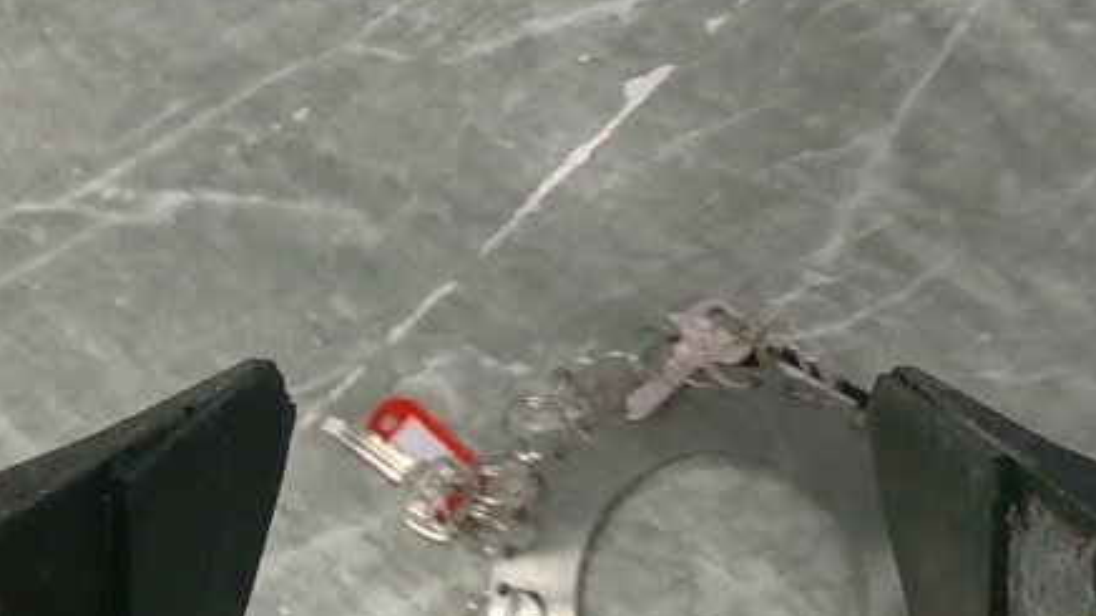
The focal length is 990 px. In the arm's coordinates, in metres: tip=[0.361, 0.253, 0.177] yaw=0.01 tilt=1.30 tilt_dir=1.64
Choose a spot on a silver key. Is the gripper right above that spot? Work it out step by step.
Silver key: pixel (695, 343)
Where the gripper would land: (712, 535)
Offset right in the picture ≈ -0.003 m
Offset up in the picture ≈ 0.061 m
Picture right, in the arm's axes = (cos(yaw), sin(yaw)) = (cos(0.01), sin(0.01)) = (1.000, 0.010)
Picture up, in the arm's axes = (-sin(yaw), cos(yaw)) = (-0.010, 1.000)
Move = offset right × picture right + offset up × picture up = -0.003 × (1.000, 0.010) + 0.061 × (-0.010, 1.000) = (-0.004, 0.061) m
New position = tip + move = (0.361, 0.253) + (-0.004, 0.061) = (0.357, 0.314) m
Distance to move = √((-0.004)² + 0.061²) = 0.061 m
Lined up (within 0.02 m)? 0.061 ≥ 0.02, so no
